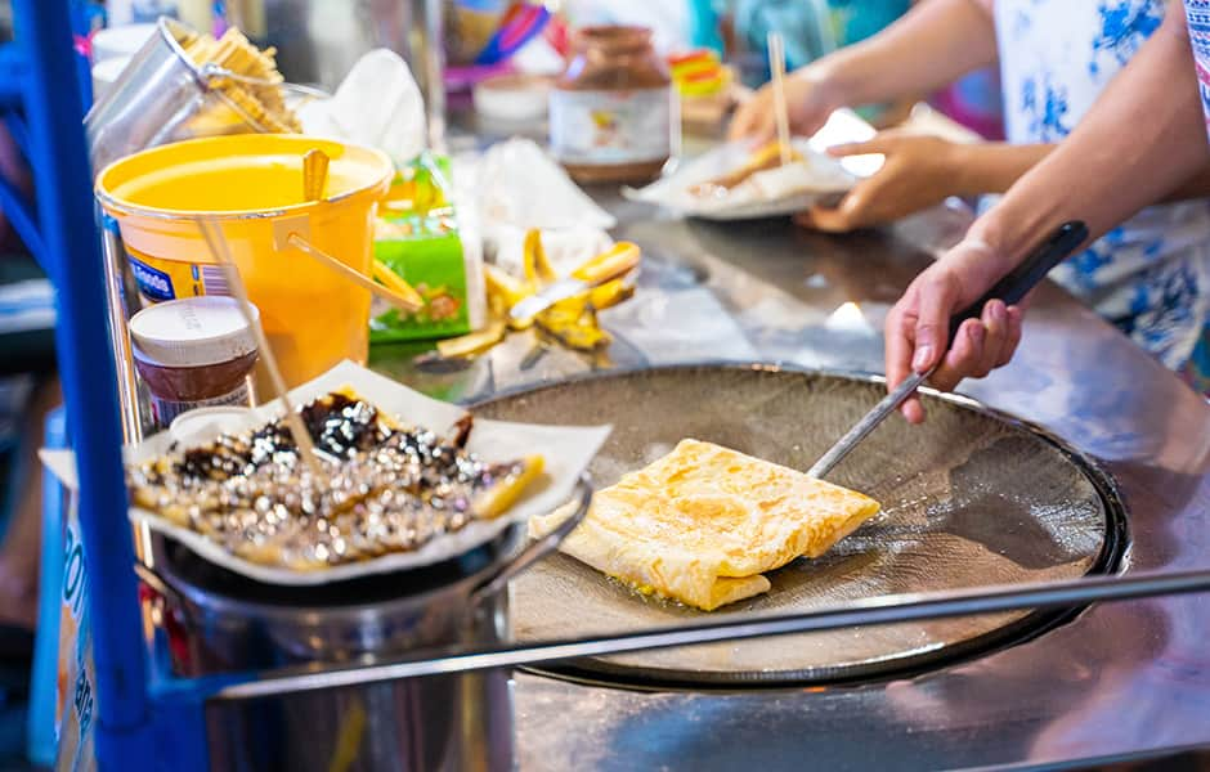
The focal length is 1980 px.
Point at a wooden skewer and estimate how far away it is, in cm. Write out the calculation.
Location: (261, 341)
Opposite edges: (202, 218), (321, 477)
Size in the image = sqrt((321 - 202)**2 + (477 - 218)**2) = 285 px
Actual size ~ 15.1 cm
Distance from the camera = focal length * actual size / size in the image = 1980 * 15.1 / 285 = 104.9 cm
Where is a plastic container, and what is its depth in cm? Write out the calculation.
Location: (256, 234)
Opposite edges: (107, 167), (367, 291)
Size in the image = sqrt((367 - 107)**2 + (291 - 167)**2) = 288 px
Actual size ~ 20.4 cm
Distance from the camera = focal length * actual size / size in the image = 1980 * 20.4 / 288 = 140.2 cm
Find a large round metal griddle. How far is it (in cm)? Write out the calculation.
Location: (914, 546)
Opposite edges: (528, 571), (1120, 525)
Size in the image = sqrt((1120 - 528)**2 + (571 - 525)**2) = 594 px
Actual size ~ 40.3 cm
Distance from the camera = focal length * actual size / size in the image = 1980 * 40.3 / 594 = 134.3 cm
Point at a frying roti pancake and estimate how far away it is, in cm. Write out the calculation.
Location: (709, 525)
Opposite edges: (532, 535), (877, 510)
Size in the image = sqrt((877 - 532)**2 + (535 - 510)**2) = 346 px
Actual size ~ 22.5 cm
Distance from the camera = focal length * actual size / size in the image = 1980 * 22.5 / 346 = 128.8 cm
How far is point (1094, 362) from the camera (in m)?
1.61
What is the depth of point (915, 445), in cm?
145.7
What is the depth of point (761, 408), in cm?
152.0
